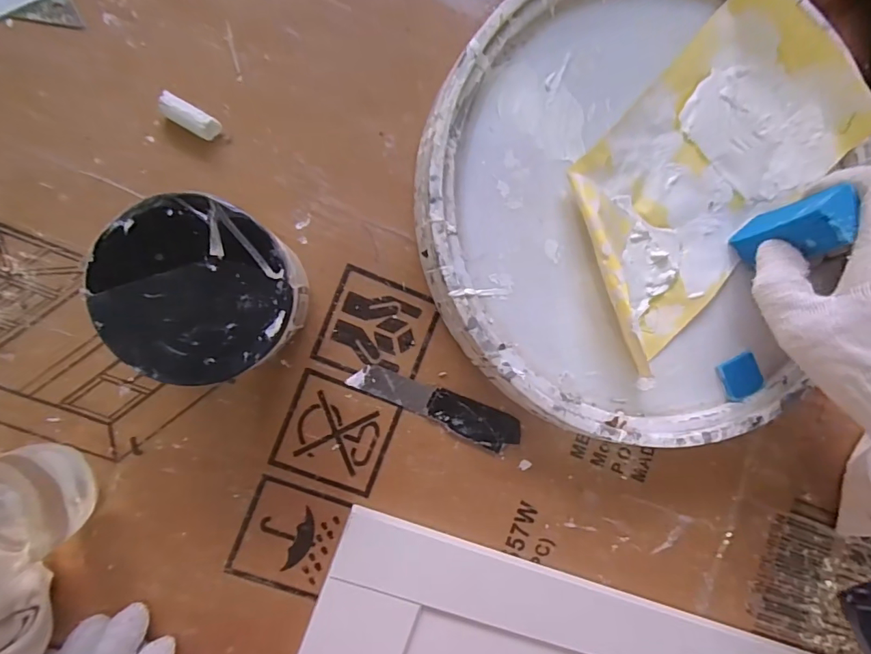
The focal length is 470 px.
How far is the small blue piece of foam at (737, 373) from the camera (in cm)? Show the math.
Edge pixels: (732, 357), (749, 396)
Actual span across the view ≈ 2.7 cm
Span in pixels = √((749 - 732)² + (396 - 357)²) = 43 px
Depth = focal length · actual span / span in pixels = 470 · 2.7 / 43 = 29.5 cm
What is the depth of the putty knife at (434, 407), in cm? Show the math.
Edge pixels: (358, 371), (520, 443)
Actual span across the view ≈ 11.1 cm
Span in pixels = √((520 - 358)² + (443 - 371)²) = 177 px
Depth = focal length · actual span / span in pixels = 470 · 11.1 / 177 = 29.5 cm
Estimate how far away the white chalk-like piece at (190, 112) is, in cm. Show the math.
Edge pixels: (158, 99), (219, 134)
Actual span across the view ≈ 3.9 cm
Span in pixels = √((219 - 158)² + (134 - 99)²) = 70 px
Depth = focal length · actual span / span in pixels = 470 · 3.9 / 70 = 26.2 cm
